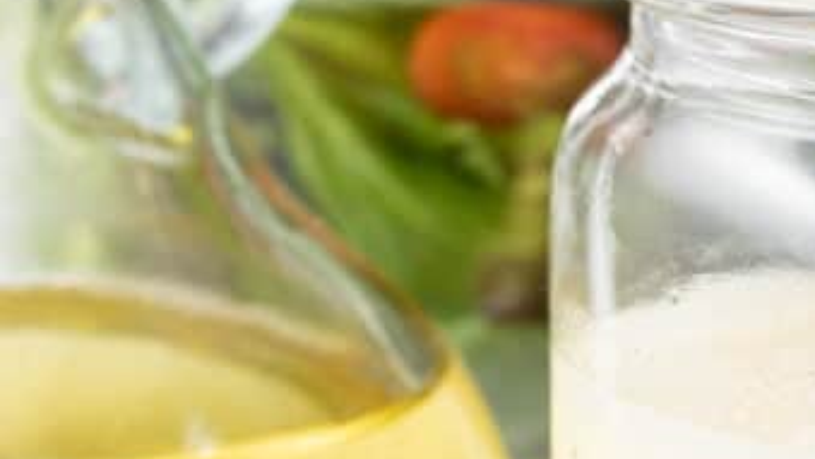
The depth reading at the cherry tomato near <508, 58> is sixty-four centimetres.
